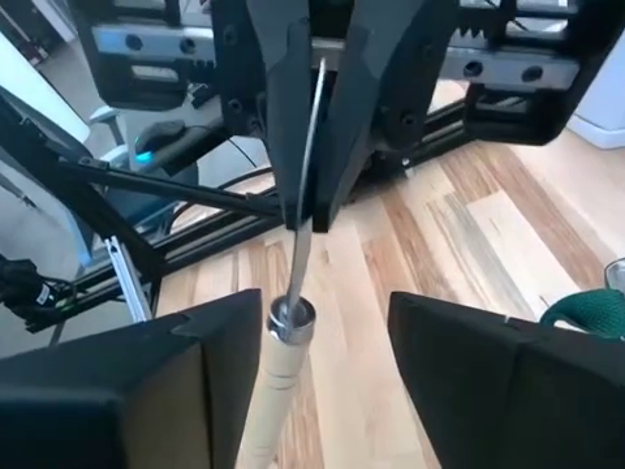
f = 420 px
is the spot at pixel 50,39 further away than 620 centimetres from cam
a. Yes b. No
b. No
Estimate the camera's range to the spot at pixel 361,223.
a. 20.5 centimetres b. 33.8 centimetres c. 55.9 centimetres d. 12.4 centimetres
c. 55.9 centimetres
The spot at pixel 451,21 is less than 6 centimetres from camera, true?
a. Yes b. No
b. No
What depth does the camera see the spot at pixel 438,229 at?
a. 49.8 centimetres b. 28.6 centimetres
a. 49.8 centimetres
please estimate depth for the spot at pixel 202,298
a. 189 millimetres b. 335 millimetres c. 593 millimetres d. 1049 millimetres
c. 593 millimetres
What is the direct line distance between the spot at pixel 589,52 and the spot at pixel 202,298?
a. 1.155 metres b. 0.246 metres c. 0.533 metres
c. 0.533 metres
